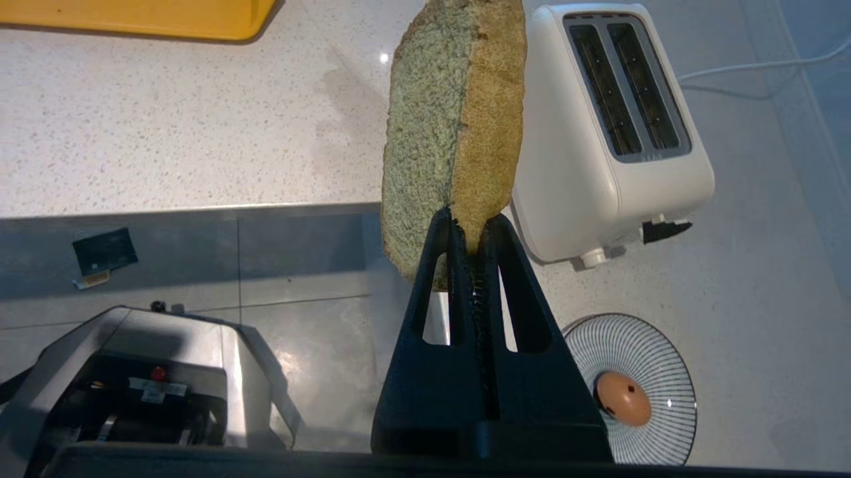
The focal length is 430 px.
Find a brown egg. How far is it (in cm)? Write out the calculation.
Position in the image: (621, 398)
Edges: (609, 415), (636, 383)
Size in pixels = sqrt((636 - 609)^2 + (415 - 383)^2) = 42 px
Physical size ≈ 4.2 cm
Distance = focal length * physical size / size in pixels = 430 * 4.2 / 42 = 43.0 cm
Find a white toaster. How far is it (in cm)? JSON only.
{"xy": [618, 126], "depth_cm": 36.2}
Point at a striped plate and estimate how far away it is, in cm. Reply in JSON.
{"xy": [658, 372], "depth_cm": 47.7}
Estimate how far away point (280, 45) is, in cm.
48.6
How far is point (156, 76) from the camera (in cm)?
44.2
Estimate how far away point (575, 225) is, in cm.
39.3
